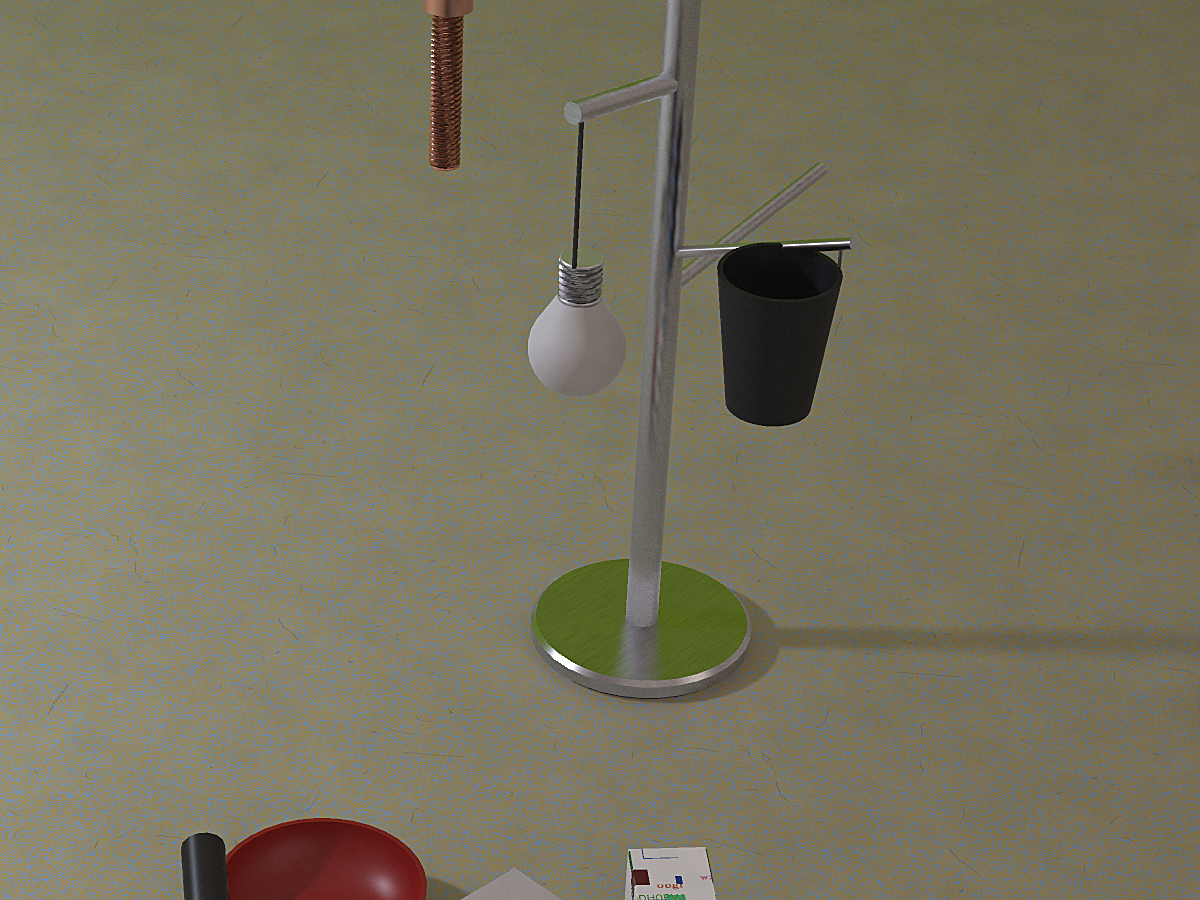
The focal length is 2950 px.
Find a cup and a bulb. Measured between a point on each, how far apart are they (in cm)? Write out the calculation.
Cup: pixel (774, 329), depth: about 162.3 cm
Bulb: pixel (578, 331), depth: about 168.1 cm
Difference in the image plane: about 10.8 cm
Depth difference = 168.1 - 162.3 = 5.8 cm
Straight-line distance = sqrt(difference in the image plane^2 + depth difference^2) = sqrt(10.8^2 + 5.8^2) = 12.3 cm
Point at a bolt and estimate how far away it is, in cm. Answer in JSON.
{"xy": [446, 80], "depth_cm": 181.3}
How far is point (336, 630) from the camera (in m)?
1.870
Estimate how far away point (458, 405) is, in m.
2.113
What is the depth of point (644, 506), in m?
1.819
